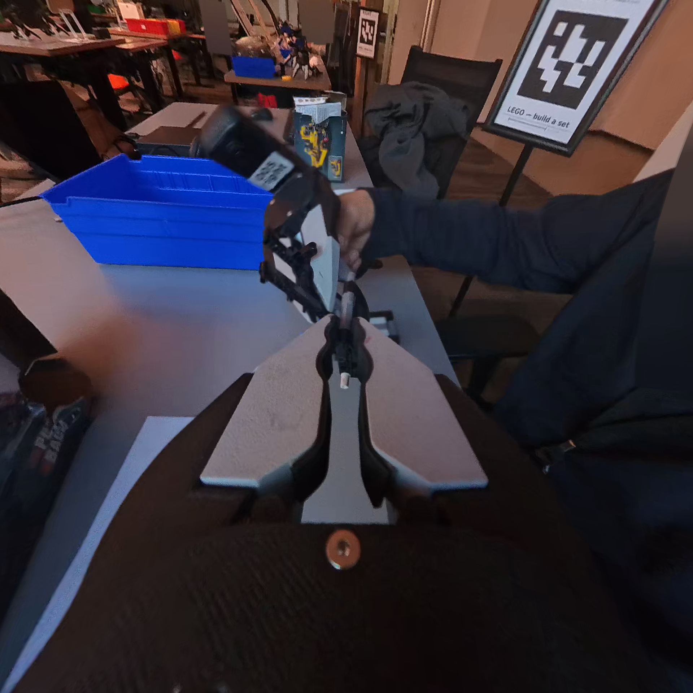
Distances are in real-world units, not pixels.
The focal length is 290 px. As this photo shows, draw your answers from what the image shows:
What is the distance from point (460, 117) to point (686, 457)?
109.8cm

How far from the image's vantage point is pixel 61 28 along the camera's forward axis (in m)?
2.306

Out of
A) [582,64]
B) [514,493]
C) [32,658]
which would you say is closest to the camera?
[514,493]

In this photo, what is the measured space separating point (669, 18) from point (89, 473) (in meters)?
5.902

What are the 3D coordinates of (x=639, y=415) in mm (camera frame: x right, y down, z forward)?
(260, 62, 259)

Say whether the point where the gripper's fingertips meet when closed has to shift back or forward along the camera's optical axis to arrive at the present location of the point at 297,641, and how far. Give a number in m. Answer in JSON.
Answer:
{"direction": "back", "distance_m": 0.112}

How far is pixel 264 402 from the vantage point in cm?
8.4

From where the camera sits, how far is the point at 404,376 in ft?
0.308

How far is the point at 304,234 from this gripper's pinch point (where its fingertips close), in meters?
0.152

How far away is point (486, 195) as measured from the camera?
2.990 m

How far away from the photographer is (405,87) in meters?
1.027

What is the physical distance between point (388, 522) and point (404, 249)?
305mm

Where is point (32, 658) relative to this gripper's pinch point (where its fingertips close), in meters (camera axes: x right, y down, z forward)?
(-0.189, 0.202, 0.022)

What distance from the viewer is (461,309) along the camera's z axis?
1.624m

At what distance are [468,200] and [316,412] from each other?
409 mm

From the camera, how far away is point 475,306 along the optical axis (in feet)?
5.468

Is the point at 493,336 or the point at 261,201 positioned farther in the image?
the point at 261,201

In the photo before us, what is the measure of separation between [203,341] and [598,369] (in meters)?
0.437

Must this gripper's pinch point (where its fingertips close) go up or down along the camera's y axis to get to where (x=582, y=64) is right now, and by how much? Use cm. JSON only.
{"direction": "up", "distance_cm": 63.1}

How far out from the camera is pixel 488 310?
164.5 centimetres

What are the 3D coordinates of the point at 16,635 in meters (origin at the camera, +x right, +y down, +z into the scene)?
(-0.207, 0.182, 0.183)

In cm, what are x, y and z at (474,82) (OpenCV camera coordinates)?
(42.5, -87.6, 96.3)

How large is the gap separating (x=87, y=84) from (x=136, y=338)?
3.918 metres

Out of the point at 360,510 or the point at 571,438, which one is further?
the point at 571,438

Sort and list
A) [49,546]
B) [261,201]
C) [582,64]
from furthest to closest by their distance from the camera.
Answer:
1. [582,64]
2. [261,201]
3. [49,546]

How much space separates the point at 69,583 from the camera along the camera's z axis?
0.199 metres

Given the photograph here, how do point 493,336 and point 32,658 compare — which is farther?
point 493,336
